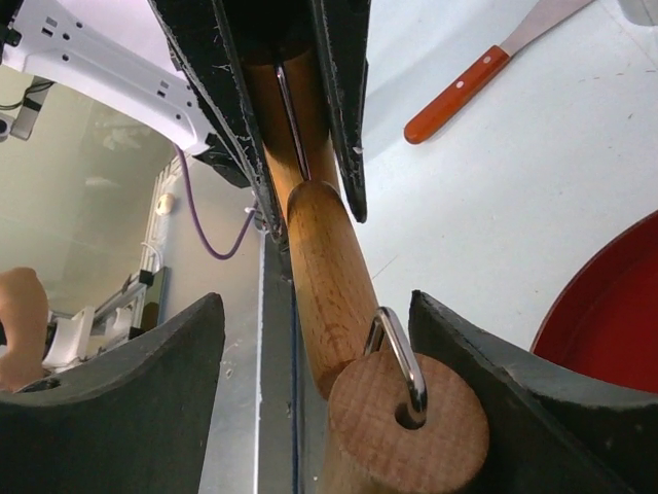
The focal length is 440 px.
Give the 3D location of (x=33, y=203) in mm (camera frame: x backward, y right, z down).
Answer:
(-1127, -773, -114)

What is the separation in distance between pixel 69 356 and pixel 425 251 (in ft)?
3.15

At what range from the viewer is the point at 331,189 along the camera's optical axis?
168 mm

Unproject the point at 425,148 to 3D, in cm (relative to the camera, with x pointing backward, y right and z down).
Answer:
(-45.3, 9.7, -10.0)

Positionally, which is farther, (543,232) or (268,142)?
(543,232)

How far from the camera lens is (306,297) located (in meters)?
0.14

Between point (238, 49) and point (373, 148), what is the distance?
383mm

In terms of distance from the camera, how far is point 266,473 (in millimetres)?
459

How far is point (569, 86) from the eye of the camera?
0.36m

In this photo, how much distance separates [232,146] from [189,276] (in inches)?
25.50

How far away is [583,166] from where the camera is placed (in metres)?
0.33

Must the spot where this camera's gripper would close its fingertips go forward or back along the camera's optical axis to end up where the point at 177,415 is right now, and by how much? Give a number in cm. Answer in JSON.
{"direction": "back", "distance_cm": 5.4}

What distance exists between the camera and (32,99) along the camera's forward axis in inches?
31.18

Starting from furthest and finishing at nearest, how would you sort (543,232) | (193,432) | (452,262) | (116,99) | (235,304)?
1. (235,304)
2. (116,99)
3. (452,262)
4. (543,232)
5. (193,432)

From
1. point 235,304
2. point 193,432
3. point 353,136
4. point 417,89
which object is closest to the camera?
point 193,432

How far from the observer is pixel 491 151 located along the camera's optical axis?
0.39 meters

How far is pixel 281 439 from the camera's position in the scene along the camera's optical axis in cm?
46.1

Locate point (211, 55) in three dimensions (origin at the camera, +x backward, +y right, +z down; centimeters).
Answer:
(-13.9, -3.7, -6.1)

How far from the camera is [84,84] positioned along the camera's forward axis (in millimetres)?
406

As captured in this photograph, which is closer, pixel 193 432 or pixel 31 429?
pixel 31 429

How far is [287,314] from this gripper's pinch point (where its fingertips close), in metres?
0.38

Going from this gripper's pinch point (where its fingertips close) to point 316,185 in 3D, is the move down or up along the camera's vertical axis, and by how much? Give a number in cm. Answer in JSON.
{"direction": "up", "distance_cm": 4.1}

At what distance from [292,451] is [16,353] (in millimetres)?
804

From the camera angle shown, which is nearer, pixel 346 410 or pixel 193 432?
pixel 346 410

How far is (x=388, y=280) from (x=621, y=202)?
0.20m

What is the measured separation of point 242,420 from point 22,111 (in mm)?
708

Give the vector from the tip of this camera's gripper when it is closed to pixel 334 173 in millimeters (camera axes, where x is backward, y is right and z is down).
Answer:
(-22, 6, -46)
